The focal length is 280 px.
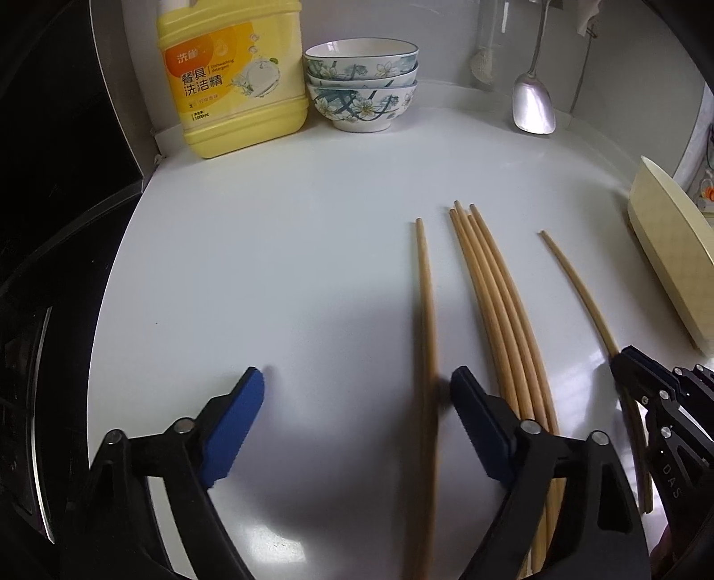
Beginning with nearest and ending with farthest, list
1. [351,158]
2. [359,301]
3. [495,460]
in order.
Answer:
1. [495,460]
2. [359,301]
3. [351,158]

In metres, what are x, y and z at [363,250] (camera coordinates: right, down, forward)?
(0.004, -0.028, 0.162)

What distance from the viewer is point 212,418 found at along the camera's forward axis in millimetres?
73

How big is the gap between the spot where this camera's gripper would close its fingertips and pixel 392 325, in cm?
2.8

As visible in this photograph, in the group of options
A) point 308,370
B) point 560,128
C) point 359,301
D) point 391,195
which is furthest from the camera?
point 560,128

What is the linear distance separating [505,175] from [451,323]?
0.186 m

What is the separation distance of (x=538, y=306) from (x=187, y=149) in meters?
0.410

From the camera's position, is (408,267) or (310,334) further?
(408,267)

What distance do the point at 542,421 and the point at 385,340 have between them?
9.1 centimetres

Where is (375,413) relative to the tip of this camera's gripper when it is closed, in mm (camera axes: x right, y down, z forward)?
(8, 16, -19)

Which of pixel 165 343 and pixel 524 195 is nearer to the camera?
pixel 165 343

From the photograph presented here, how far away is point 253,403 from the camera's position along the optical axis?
99mm

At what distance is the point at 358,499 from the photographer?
0.298 feet

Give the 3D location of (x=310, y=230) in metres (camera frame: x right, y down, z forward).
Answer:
(-0.030, -0.043, 0.172)

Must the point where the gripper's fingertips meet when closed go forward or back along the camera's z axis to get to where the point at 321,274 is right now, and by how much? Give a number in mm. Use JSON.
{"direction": "forward", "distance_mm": 23}

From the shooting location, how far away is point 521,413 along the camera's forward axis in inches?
4.12

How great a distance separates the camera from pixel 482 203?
192 millimetres

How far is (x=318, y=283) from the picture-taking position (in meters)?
0.149

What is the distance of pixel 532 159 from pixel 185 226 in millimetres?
373

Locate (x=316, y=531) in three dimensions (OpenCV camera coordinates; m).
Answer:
(-0.017, 0.098, 0.082)

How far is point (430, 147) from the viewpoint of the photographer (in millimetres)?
241

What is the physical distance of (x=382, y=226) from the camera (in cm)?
17.4

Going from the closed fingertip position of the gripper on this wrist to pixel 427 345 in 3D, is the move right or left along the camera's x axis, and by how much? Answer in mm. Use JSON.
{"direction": "right", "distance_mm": 34}

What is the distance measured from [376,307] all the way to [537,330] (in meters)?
0.095

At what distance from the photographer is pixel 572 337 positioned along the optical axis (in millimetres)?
128

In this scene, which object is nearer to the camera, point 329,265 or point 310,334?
point 310,334

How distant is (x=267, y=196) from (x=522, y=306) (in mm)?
194
